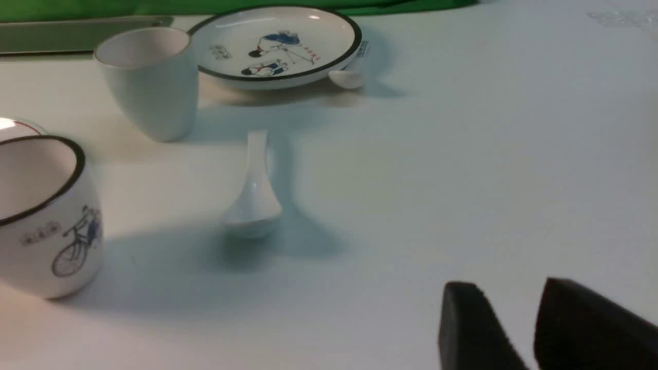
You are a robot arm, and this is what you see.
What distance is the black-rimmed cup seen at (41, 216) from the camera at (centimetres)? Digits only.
22.0

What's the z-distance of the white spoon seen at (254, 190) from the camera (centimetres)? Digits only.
34.3

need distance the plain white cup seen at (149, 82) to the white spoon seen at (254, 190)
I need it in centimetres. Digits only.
11.1

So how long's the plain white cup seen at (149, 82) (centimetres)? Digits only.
9.3

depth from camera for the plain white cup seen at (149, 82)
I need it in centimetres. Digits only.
34.5

